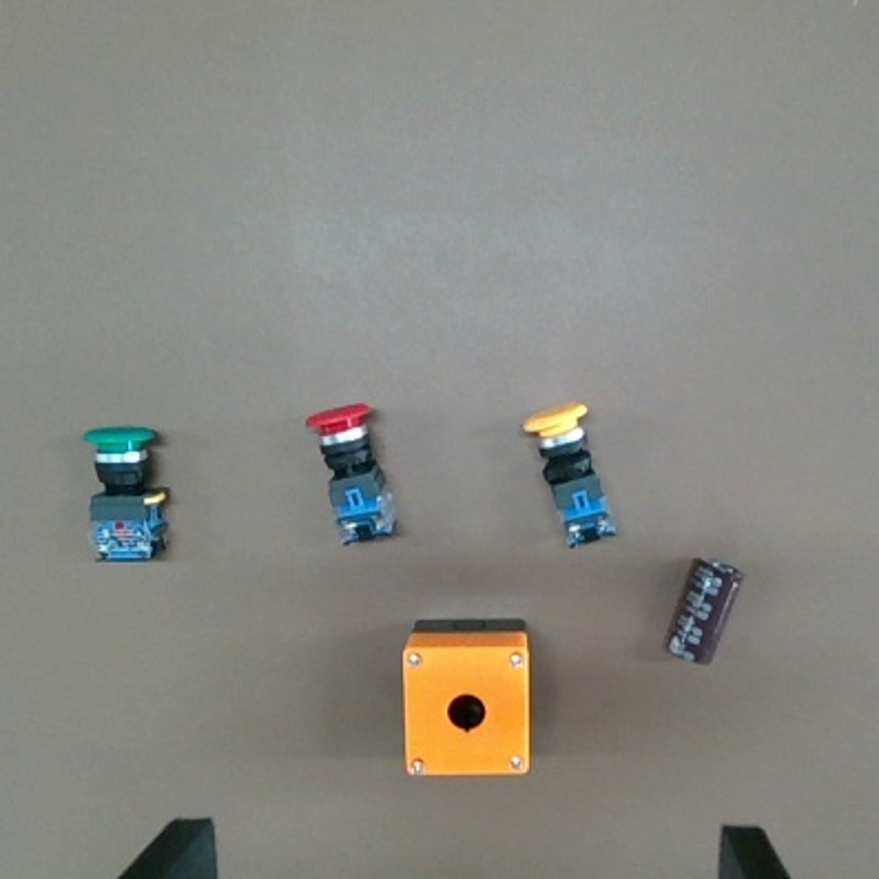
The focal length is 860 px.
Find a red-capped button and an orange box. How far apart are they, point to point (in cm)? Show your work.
Red-capped button: pixel (342, 419), depth ≈ 49.2 cm
Orange box: pixel (466, 665), depth ≈ 49.4 cm
Offset across the image ≈ 15.8 cm
Depth offset = 49.4 - 49.2 = 0.2 cm
Distance = sqrt(offset across the image^2 + depth offset^2) = sqrt(15.8^2 + 0.2^2) = 15.8 cm
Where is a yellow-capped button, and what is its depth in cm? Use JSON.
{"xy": [550, 421], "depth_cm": 49.4}
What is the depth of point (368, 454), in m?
0.511
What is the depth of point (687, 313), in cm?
52.0
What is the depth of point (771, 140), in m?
0.503
